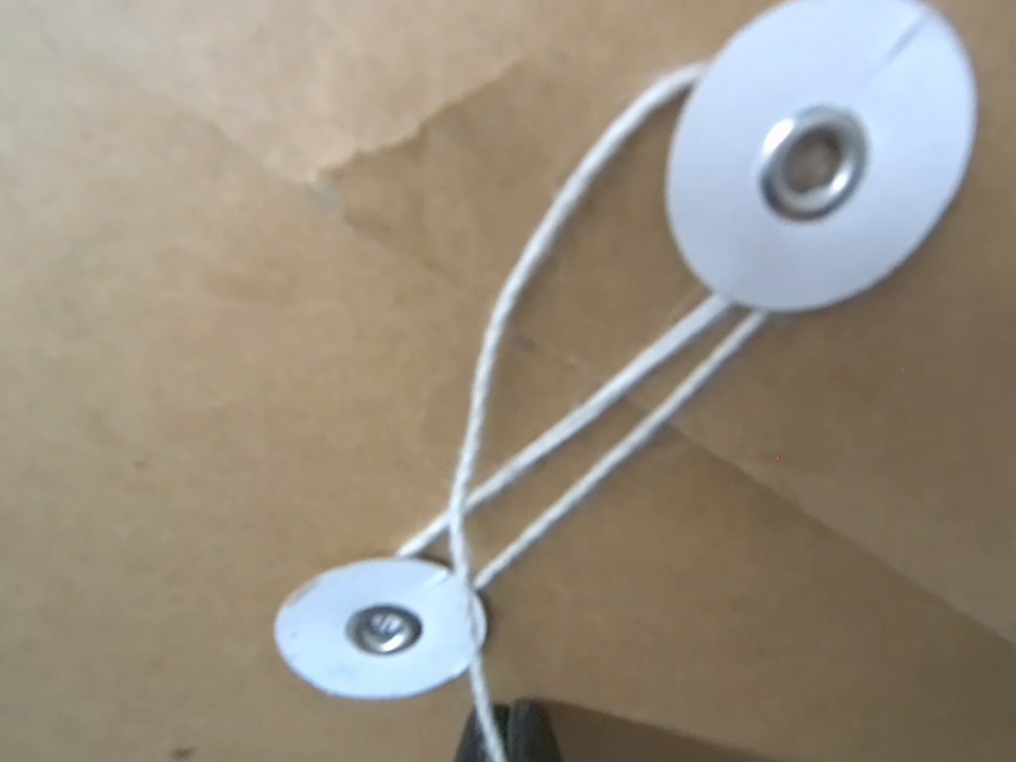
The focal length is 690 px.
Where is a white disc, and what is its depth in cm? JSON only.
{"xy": [841, 79], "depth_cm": 5.5}
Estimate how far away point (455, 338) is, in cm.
6.7
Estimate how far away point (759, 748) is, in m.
0.093
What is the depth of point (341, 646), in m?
0.084
